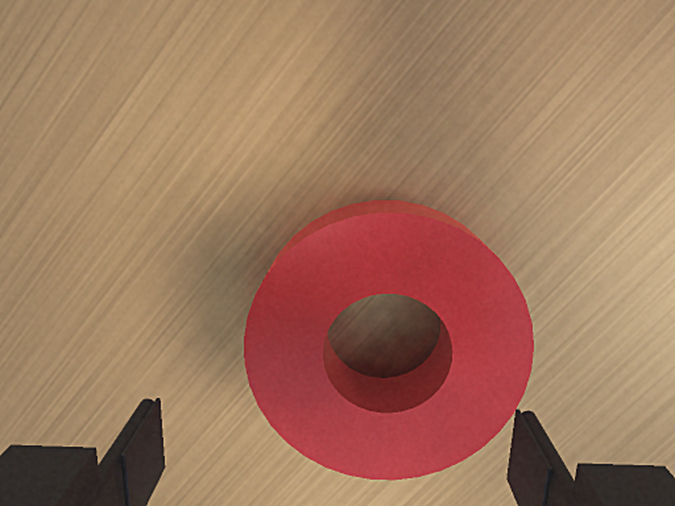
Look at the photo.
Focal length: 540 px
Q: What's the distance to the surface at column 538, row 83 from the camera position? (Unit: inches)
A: 5.3 inches
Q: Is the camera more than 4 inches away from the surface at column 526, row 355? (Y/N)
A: Y
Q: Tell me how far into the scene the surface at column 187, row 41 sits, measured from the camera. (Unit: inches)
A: 5.3 inches
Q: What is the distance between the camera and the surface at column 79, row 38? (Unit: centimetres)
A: 13.6 centimetres
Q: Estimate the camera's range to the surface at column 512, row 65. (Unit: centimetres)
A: 13.5 centimetres
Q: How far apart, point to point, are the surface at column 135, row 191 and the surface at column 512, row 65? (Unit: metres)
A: 0.102 metres
